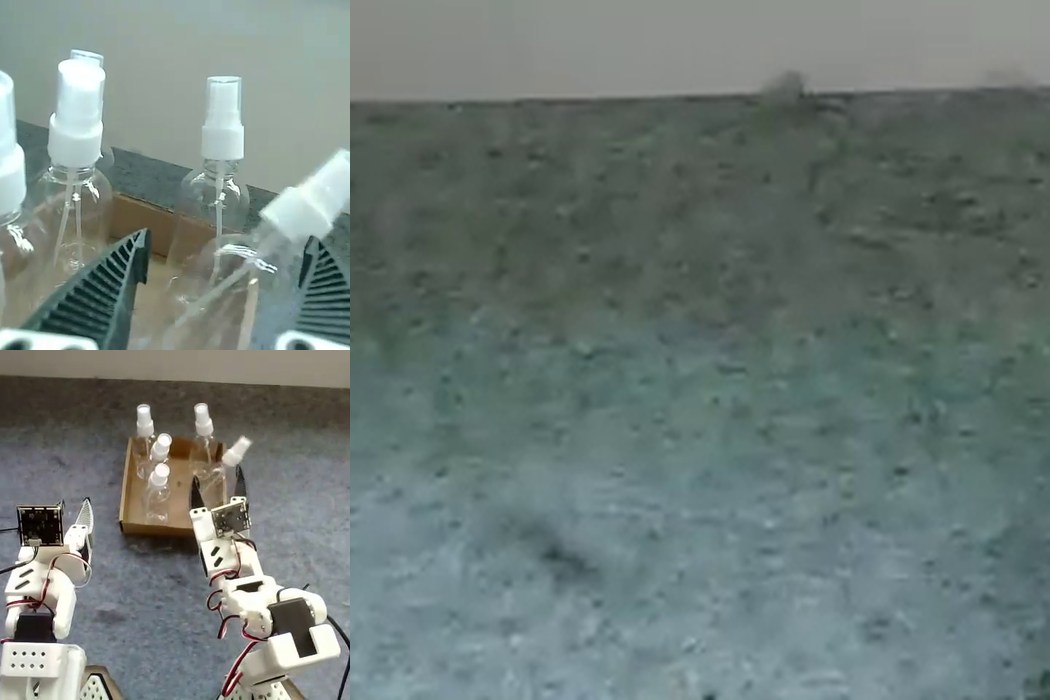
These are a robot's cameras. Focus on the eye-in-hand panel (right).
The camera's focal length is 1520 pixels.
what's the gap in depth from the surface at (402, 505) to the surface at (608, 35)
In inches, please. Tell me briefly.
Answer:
Around 4.8 inches, I think.
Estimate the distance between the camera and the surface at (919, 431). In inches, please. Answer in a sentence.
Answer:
The camera is 13.0 inches from the surface at (919, 431).
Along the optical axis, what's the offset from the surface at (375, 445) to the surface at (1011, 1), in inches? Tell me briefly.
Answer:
by 3.5 inches
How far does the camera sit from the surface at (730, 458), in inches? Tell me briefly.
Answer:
Around 12.9 inches.
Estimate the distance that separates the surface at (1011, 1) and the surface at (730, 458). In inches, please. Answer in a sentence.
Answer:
I get 6.9 inches.
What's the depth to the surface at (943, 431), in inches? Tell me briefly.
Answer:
Maybe 13.0 inches.
